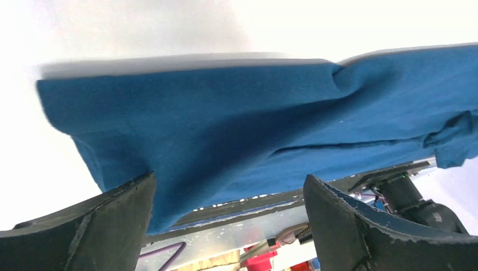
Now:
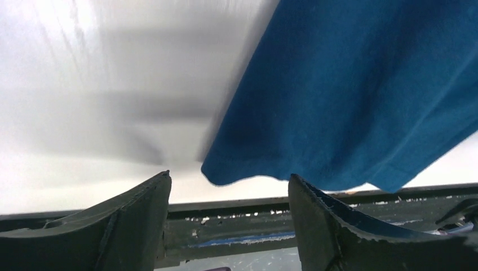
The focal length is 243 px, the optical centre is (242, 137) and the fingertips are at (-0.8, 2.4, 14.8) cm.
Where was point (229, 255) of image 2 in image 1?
[187, 233]
